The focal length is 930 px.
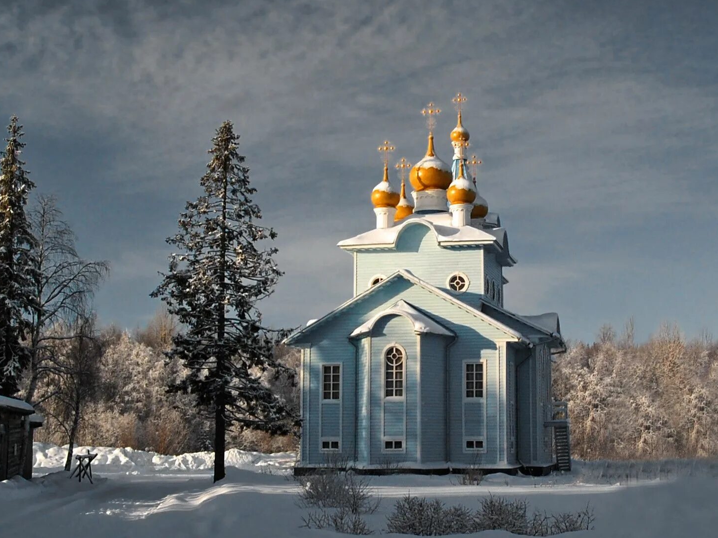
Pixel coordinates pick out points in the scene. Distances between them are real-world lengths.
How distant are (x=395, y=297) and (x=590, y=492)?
11.7 m

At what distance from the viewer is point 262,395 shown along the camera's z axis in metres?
28.5

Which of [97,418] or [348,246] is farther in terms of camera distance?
[97,418]

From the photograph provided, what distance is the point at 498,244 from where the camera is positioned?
3184cm

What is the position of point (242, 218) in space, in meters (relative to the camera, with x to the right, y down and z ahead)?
(-3.67, -1.58, 29.14)

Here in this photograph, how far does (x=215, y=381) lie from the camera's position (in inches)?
1102

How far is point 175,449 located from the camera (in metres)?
50.2

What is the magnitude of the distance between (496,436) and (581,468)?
19.7 ft

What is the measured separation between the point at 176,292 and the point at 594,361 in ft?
144

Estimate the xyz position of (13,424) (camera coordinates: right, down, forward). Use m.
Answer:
(-9.03, 4.07, 24.00)

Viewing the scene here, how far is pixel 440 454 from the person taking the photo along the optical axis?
93.1 feet

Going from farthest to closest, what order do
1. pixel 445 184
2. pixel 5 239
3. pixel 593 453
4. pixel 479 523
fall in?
1. pixel 593 453
2. pixel 445 184
3. pixel 5 239
4. pixel 479 523

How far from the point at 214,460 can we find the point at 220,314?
642 cm

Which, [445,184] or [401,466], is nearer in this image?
[401,466]

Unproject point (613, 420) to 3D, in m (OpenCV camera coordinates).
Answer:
(14.91, 8.88, 55.73)

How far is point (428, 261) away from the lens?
31894mm

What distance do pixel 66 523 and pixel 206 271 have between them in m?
13.1

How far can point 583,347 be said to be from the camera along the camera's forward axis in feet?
237

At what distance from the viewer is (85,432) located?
51.3 meters

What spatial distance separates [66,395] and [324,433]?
992cm

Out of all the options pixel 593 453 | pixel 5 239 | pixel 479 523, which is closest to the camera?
pixel 479 523

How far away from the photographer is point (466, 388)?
95.2 feet
